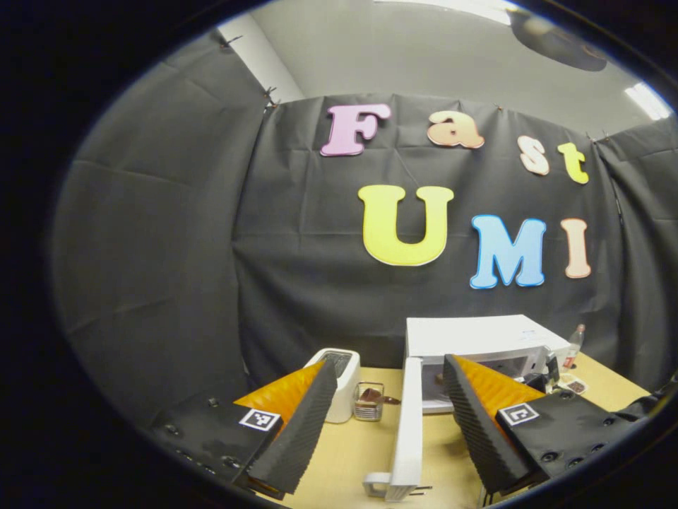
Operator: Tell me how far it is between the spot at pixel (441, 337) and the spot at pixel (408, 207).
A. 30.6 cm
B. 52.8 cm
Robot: B. 52.8 cm
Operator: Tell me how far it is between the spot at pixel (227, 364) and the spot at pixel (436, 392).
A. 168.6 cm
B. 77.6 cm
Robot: B. 77.6 cm
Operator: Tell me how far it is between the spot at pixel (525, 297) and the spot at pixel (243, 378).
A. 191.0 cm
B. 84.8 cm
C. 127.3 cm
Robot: C. 127.3 cm
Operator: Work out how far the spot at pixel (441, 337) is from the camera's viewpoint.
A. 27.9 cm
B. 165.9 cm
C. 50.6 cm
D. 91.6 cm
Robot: C. 50.6 cm
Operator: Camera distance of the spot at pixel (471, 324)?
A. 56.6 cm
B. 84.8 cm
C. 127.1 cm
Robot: A. 56.6 cm
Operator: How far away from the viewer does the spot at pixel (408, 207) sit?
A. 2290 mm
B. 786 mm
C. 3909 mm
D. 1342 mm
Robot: B. 786 mm
